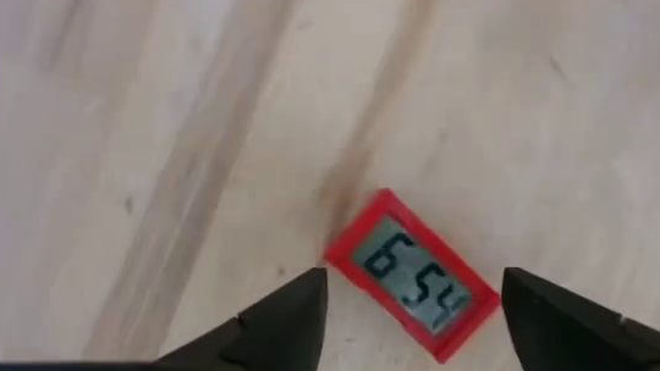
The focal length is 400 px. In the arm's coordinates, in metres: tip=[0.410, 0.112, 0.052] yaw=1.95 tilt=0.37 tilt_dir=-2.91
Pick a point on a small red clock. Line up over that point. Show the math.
Small red clock: at (389, 254)
Going straight down, the gripper lands at: (404, 271)
Error right in the image ≈ -0.005 m
Error up in the image ≈ 0.006 m
Image right, in the arm's axes = (cos(yaw), sin(yaw)) = (cos(1.95), sin(1.95)) = (-0.370, 0.929)
Image up, in the arm's axes = (-sin(yaw), cos(yaw)) = (-0.929, -0.370)
Move = error right × image right + error up × image up = -0.005 × (-0.370, 0.929) + 0.006 × (-0.929, -0.370) = (-0.004, -0.007) m
Target = tip + move = (0.410, 0.112) + (-0.004, -0.007) = (0.406, 0.105) m
Length of the move = √((-0.004)² + (-0.007)²) = 0.008 m
Already lined up (within 0.02 m)? 0.008 < 0.02, so yes
